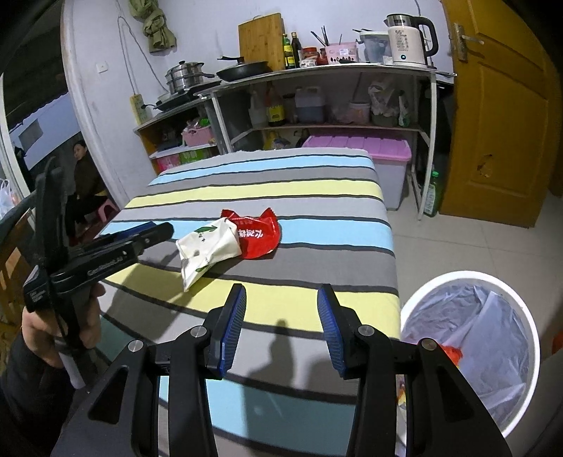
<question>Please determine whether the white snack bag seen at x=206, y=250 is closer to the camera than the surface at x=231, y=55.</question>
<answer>yes</answer>
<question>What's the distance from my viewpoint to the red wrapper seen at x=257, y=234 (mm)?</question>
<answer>Depth: 264 millimetres.</answer>
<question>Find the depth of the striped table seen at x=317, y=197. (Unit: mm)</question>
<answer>314 millimetres from the camera.</answer>
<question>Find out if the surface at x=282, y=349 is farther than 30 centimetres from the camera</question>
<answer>no</answer>
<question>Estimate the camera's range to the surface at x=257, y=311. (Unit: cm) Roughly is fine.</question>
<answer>Depth: 19 centimetres.</answer>
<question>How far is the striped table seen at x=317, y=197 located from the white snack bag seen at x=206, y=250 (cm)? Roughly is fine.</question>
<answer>approx 17 centimetres</answer>
